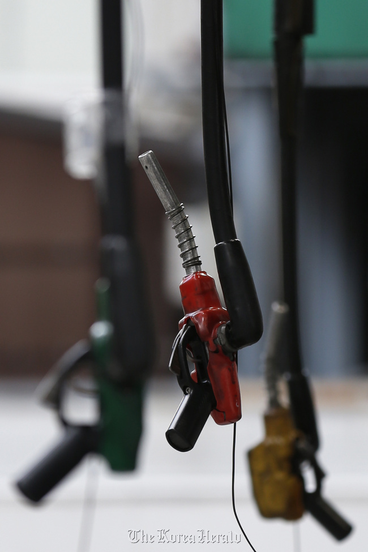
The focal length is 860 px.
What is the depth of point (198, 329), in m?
1.102
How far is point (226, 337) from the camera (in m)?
1.072
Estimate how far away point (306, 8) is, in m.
1.373
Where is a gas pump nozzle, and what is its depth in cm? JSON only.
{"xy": [197, 332], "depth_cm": 110.5}
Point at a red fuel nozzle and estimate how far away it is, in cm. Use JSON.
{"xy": [207, 332], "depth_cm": 109.8}
